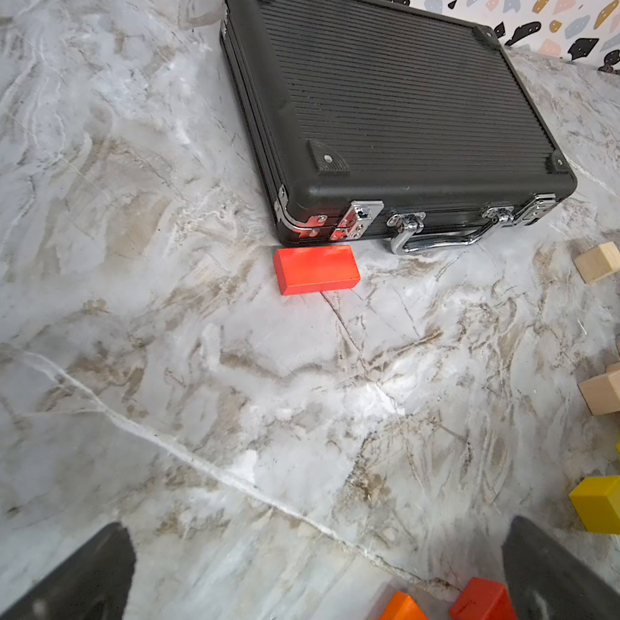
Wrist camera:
> From the jaws, how far left or right is the red block @ x=480, y=612?
A: 9.5 cm left
B: 9.5 cm right
B
> The ribbed black case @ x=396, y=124, left or right of the fingertips, and how much?
A: 6.0 cm left
B: 6.0 cm right
B
> How far does the hand need to go straight ahead to be even with the ribbed black case?
A: 8.4 cm
B: 12.3 cm
C: 17.9 cm
D: 26.0 cm
D
> Up or down, and how much, to bring the fingers in line with the red block @ x=480, y=612 in the wrist camera picture?
A: 15.0 cm down
B: 15.0 cm up
A
> How far past the fingertips, in the pointing direction, is the red block @ x=480, y=612?
A: 6.2 cm
B: 13.3 cm
C: 28.6 cm
A
> Along the gripper frame's vertical axis, how far is the ribbed black case from where the gripper points?
A: 8.9 cm up
B: 8.9 cm down
A
